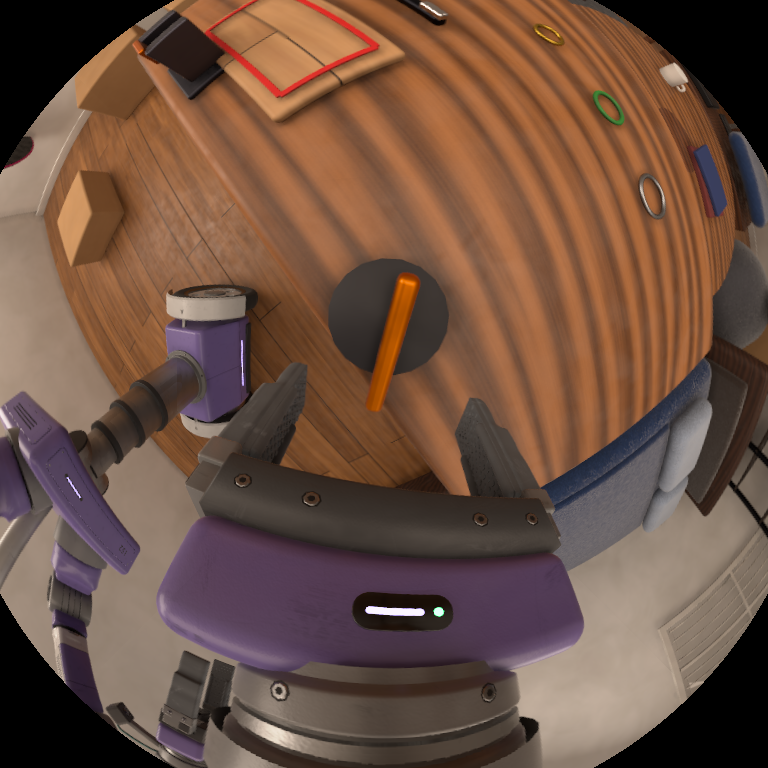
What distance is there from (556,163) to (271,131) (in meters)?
0.267

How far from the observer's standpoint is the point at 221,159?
152mm

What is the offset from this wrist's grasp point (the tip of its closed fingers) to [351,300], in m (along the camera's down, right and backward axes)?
(-0.076, -0.027, -0.046)

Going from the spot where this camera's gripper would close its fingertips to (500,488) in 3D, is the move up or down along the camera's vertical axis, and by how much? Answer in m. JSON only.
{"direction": "down", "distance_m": 0.031}

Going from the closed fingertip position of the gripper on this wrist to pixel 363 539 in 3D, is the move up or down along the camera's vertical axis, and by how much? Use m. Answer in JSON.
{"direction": "down", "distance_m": 0.023}

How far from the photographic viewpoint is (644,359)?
0.761ft

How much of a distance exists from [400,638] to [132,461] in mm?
2055

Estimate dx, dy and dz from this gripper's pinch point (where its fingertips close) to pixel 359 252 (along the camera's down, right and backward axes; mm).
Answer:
(-120, -22, -48)

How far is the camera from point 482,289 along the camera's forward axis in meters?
0.212

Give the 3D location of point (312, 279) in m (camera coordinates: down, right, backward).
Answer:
(-0.091, -0.062, -0.212)

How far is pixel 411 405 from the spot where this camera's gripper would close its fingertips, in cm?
11.6

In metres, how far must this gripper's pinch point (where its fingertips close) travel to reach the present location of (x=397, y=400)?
0.111

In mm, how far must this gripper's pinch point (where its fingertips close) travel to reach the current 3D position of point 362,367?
81

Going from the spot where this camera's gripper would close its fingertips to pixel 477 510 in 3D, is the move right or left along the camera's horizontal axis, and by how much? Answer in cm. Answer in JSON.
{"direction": "right", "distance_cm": 2.4}

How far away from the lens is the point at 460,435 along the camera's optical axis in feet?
0.496

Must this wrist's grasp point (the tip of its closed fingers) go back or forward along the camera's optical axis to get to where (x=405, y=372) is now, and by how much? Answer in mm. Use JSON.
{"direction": "forward", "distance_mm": 77}

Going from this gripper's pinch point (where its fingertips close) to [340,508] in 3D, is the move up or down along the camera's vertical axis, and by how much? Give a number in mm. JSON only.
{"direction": "down", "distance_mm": 19}

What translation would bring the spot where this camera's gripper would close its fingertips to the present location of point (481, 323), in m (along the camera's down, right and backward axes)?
(-0.066, 0.088, -0.073)

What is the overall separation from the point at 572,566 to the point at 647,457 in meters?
1.017

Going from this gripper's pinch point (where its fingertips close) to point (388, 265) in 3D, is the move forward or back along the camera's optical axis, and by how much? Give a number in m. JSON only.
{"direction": "forward", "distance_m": 0.036}
